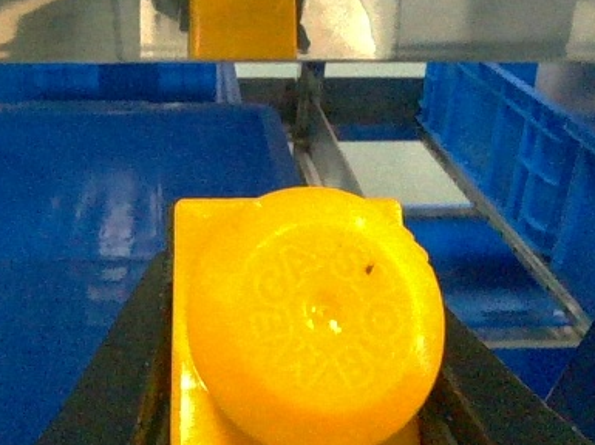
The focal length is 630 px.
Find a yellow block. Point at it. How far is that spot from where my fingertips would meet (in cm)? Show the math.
Where the fingertips would meet: pixel (268, 278), depth ≈ 10.0 cm
Yellow block: pixel (295, 277), depth ≈ 6.9 cm
Ahead = object depth - fingertip depth = 6.9 - 10.0 = -3.1 cm
Right of the fingertips ≈ 0.0 cm
Down from the fingertips ≈ -0.7 cm
Total distance = sqrt(ahead^2 + right^2 + down^2) = sqrt((-3.1)^2 + 0.0^2 + (-0.7)^2) = 3.2 cm
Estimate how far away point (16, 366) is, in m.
0.52
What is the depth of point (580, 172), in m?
0.58
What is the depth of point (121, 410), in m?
0.07
